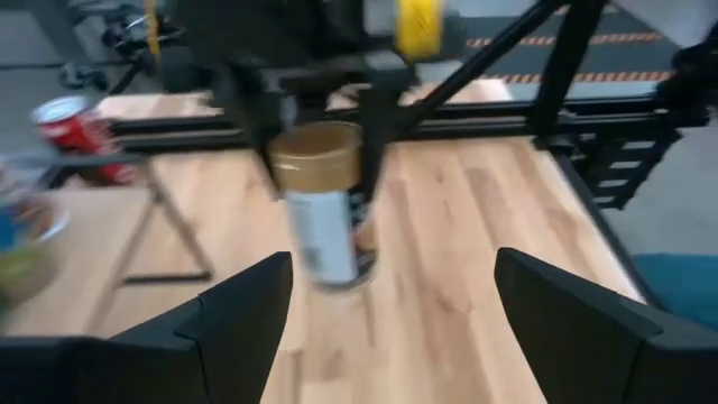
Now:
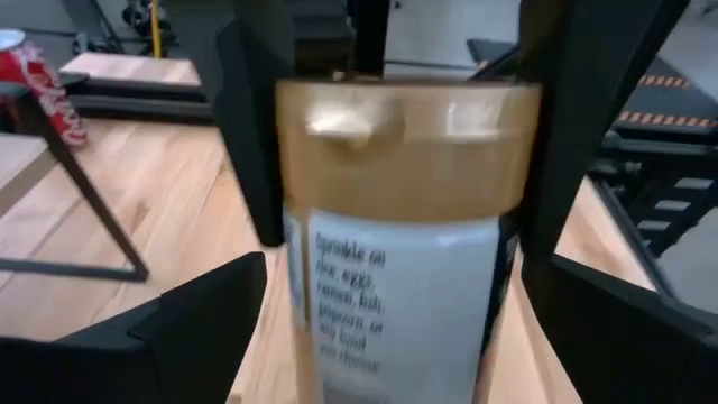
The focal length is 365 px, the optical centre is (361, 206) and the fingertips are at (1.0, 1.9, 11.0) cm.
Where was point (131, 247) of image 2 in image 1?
[199, 251]
